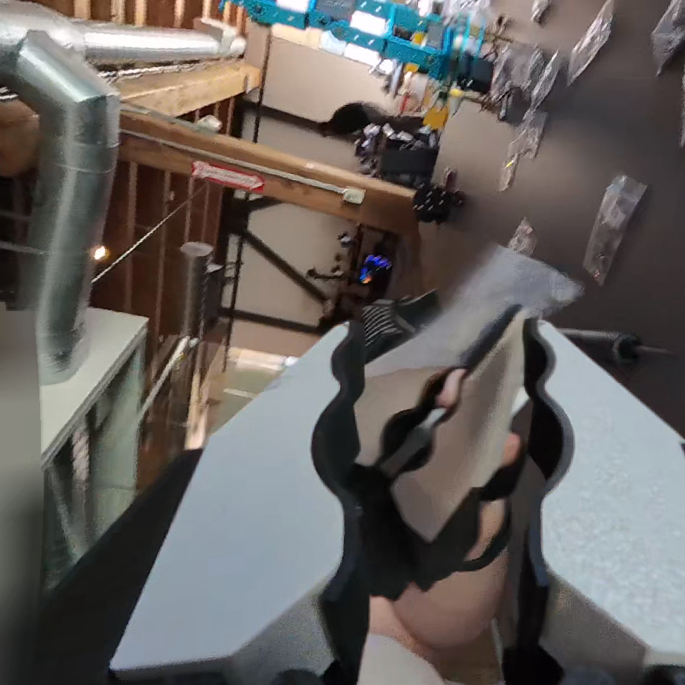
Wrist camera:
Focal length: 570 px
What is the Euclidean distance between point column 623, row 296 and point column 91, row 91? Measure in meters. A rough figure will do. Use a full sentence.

Point column 623, row 296 and point column 91, row 91 are 3.43 meters apart.

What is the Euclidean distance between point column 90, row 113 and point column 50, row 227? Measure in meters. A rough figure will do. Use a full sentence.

Point column 90, row 113 and point column 50, row 227 are 0.65 meters apart.

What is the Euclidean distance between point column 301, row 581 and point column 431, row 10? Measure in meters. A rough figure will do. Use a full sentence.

Point column 301, row 581 and point column 431, row 10 are 5.14 meters apart.

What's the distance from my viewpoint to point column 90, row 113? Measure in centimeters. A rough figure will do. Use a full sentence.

Point column 90, row 113 sits 322 centimeters from the camera.

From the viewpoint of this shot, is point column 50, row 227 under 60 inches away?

No.

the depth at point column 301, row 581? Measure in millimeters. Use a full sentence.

Point column 301, row 581 sits 72 millimeters from the camera.

